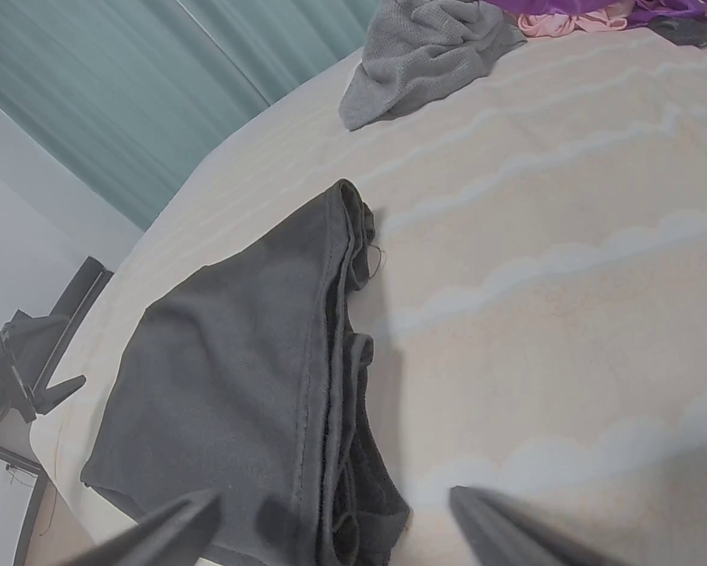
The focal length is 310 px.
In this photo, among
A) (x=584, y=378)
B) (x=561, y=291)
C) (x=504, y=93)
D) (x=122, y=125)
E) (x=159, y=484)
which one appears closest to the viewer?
(x=584, y=378)

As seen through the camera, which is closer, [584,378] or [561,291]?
[584,378]

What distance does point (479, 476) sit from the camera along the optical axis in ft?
0.277

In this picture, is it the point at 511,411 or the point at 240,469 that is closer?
the point at 511,411

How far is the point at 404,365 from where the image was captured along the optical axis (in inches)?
5.08

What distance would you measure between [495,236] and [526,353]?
0.216 feet

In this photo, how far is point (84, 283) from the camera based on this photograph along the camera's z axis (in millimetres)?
1847

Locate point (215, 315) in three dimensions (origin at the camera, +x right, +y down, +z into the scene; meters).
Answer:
(-0.109, 0.023, 0.233)

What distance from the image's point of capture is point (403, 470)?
0.321 feet

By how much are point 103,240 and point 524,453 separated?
280.9cm

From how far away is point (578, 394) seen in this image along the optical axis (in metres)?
0.086

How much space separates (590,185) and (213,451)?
241mm

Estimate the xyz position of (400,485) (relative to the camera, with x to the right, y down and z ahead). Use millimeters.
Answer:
(18, 69, 94)

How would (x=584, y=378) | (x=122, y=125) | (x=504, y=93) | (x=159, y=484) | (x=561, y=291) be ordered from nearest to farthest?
(x=584, y=378), (x=561, y=291), (x=159, y=484), (x=504, y=93), (x=122, y=125)

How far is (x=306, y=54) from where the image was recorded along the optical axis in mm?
1324

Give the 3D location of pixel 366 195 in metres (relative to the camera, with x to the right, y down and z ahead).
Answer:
(0.010, -0.067, 0.242)

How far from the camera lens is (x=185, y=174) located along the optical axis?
74.85 inches

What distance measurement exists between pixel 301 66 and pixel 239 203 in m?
1.321

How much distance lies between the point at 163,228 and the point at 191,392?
0.738m

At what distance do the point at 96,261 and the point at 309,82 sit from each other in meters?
2.071

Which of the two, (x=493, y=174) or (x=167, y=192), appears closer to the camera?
(x=493, y=174)

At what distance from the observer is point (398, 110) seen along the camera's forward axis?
0.315 metres

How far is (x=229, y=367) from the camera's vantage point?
18.2cm
